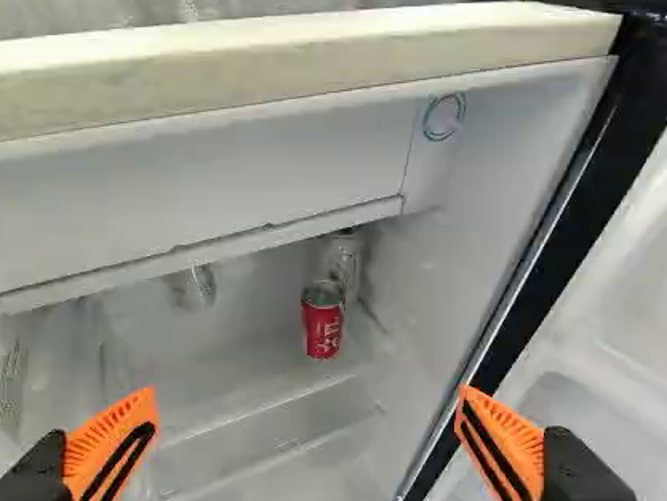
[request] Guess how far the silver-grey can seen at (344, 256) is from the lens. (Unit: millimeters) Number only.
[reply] 501
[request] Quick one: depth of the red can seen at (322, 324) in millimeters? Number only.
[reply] 473
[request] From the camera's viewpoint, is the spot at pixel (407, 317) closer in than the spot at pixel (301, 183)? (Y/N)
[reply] N
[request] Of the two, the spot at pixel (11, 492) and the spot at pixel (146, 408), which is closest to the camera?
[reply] spot at pixel (11, 492)
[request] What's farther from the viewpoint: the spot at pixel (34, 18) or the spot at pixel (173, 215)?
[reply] spot at pixel (173, 215)
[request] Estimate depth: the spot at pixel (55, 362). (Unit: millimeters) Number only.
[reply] 332
